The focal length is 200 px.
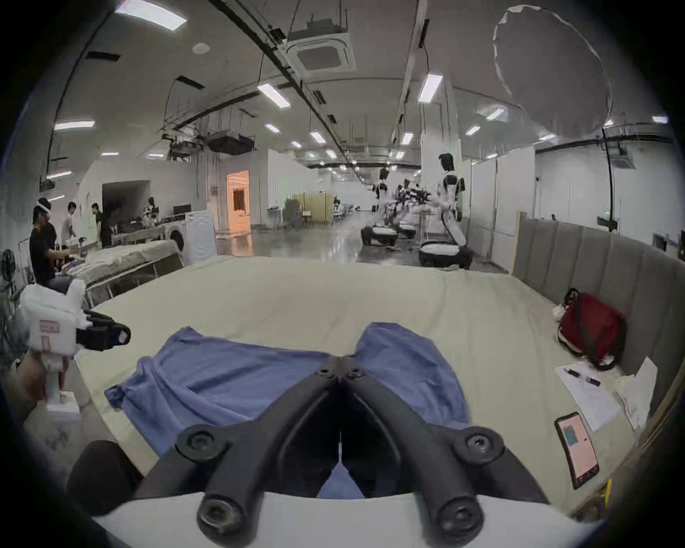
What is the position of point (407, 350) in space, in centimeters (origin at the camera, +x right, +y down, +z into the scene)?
(13.8, 16.1, 39.3)

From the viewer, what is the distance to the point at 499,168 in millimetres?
2263

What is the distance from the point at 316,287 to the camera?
0.777 meters

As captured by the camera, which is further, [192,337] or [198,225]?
[198,225]

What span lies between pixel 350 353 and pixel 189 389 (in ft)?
1.117

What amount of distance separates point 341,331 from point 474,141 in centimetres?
1031.0

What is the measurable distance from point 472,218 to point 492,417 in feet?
13.622

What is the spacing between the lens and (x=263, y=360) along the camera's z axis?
1.235 feet

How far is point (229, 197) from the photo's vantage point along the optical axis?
6708 millimetres

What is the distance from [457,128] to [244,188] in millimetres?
7551

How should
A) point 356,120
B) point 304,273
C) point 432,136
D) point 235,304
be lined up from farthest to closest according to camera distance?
point 356,120 > point 432,136 > point 304,273 > point 235,304

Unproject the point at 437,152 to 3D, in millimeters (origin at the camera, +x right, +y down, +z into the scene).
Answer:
(2734, -3498, 4740)

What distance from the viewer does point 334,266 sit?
106.4 centimetres

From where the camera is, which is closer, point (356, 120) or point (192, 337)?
point (192, 337)

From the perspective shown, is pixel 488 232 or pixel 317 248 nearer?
pixel 488 232

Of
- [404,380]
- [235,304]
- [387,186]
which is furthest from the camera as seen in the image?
[387,186]

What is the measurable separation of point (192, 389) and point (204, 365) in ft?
0.219

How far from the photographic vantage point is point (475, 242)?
328.6 centimetres

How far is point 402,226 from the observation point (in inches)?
184.09

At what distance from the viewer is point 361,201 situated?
756.7 cm

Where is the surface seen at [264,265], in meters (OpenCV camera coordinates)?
(-0.437, -0.051, 1.079)

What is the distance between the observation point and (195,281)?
808 millimetres

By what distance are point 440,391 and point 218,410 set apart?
0.380 metres
